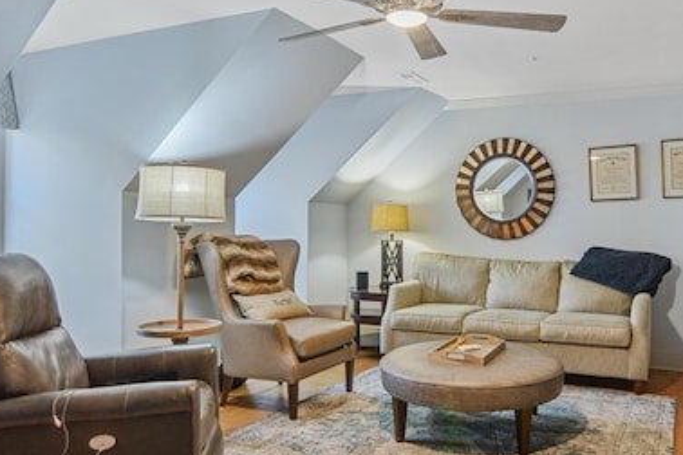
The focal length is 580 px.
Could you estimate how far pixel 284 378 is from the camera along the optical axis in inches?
138

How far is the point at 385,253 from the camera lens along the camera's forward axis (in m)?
5.65

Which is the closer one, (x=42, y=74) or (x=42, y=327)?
(x=42, y=327)

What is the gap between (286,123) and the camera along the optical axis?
4.35 metres

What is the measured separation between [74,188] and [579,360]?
3527 mm

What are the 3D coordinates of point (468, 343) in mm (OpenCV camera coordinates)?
(752, 680, 3316)

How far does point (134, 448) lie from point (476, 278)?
3.42 meters

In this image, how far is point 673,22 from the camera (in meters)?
2.98

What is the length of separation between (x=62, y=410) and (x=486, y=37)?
2.91m

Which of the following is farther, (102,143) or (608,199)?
(608,199)

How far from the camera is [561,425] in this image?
3.19 meters

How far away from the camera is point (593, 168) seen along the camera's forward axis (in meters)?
4.67

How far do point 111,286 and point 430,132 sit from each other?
308 centimetres

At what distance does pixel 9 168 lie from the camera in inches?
161

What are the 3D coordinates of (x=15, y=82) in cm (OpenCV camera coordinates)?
(-197, -90, 394)

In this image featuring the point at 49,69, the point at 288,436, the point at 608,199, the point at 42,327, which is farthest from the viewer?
the point at 608,199

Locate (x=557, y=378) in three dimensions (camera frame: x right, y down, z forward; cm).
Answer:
(110, 77, 282)

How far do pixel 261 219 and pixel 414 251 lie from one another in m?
1.55

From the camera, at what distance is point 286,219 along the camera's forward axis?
5.75 meters

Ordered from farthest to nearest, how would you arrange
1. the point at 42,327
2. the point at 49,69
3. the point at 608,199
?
the point at 608,199 > the point at 49,69 > the point at 42,327

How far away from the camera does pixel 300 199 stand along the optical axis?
18.4ft

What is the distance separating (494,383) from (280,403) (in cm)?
164

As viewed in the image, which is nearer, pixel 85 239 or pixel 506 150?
pixel 85 239
